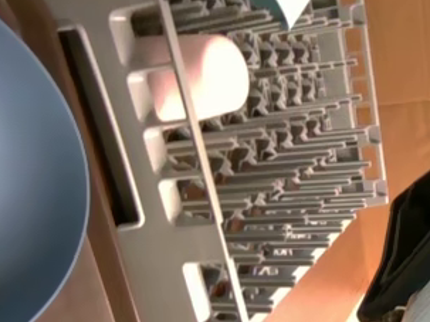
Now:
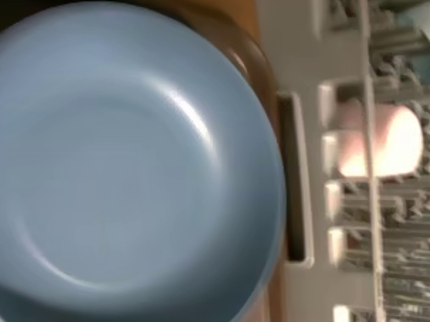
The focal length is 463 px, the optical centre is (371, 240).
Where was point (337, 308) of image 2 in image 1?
[185, 266]
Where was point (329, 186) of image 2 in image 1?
[148, 134]
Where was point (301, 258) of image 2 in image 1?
[135, 220]
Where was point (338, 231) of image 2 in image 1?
[168, 184]
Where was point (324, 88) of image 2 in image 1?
[117, 19]
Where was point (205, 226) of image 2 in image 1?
out of view
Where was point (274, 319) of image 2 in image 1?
[115, 291]
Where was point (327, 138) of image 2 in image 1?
[132, 78]
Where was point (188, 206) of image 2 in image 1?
out of view
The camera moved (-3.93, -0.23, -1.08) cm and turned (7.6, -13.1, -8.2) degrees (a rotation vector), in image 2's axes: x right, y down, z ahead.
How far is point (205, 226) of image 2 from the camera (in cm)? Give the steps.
In image 1: out of view, so can't triangulate
Depth ≈ 33.9 cm
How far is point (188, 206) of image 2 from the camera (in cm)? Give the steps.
In image 1: out of view, so can't triangulate
Depth ≈ 33.2 cm
